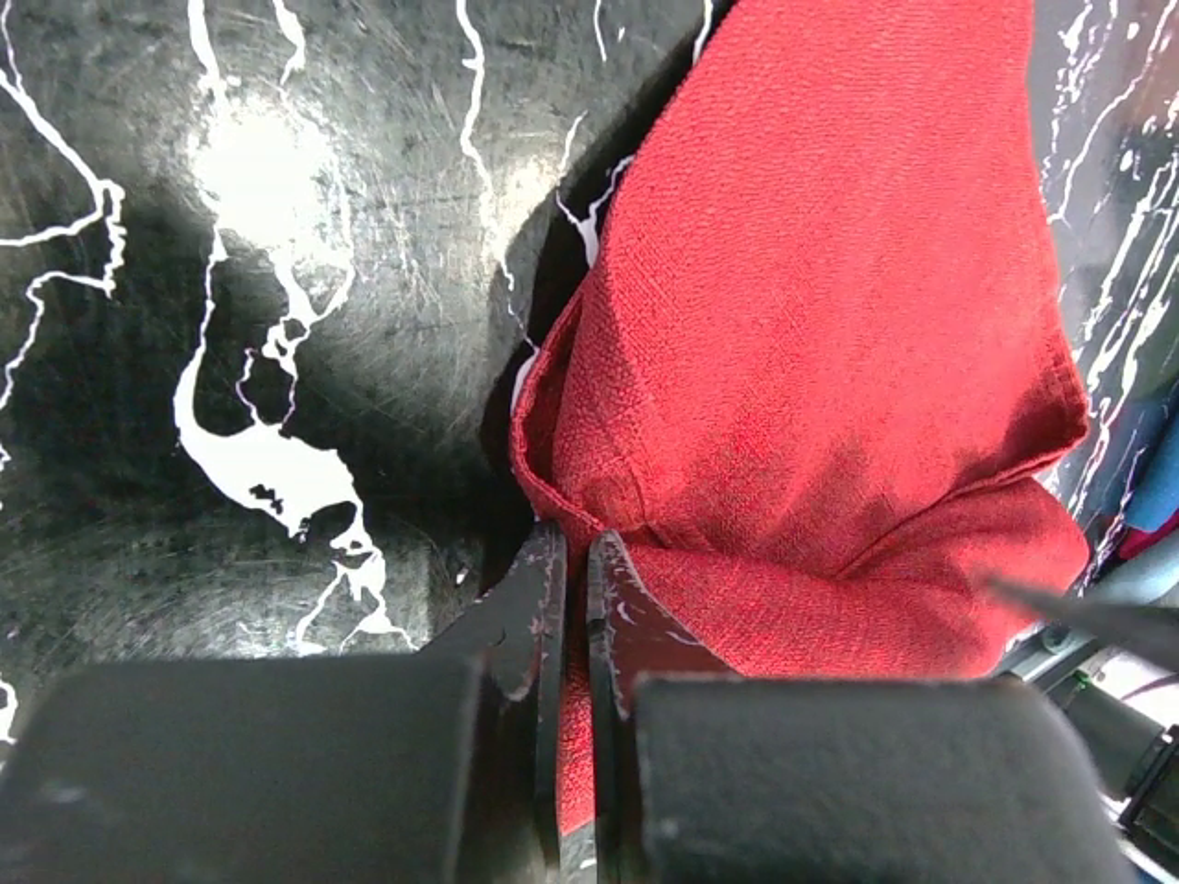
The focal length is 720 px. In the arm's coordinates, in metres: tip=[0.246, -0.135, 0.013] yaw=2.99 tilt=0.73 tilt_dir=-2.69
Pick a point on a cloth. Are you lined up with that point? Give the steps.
Cloth: pixel (804, 382)
Where the gripper would land if lowered straight down: (568, 529)
Gap right in the picture ≈ 0.069 m
Gap up in the picture ≈ 0.020 m
Picture right, in the arm's axes = (cos(yaw), sin(yaw)) = (cos(2.99), sin(2.99)) = (-0.989, 0.151)
Picture up, in the arm's axes = (-sin(yaw), cos(yaw)) = (-0.151, -0.989)
Move = gap right * picture right + gap up * picture up = 0.069 * (-0.989, 0.151) + 0.020 * (-0.151, -0.989) = (-0.071, -0.009) m
Target = tip + move = (0.246, -0.135) + (-0.071, -0.009) = (0.175, -0.144) m
Distance to move = sqrt((-0.071)^2 + (-0.009)^2) = 0.072 m
Lined up (within 0.02 m)? 0.072 >= 0.02, so no
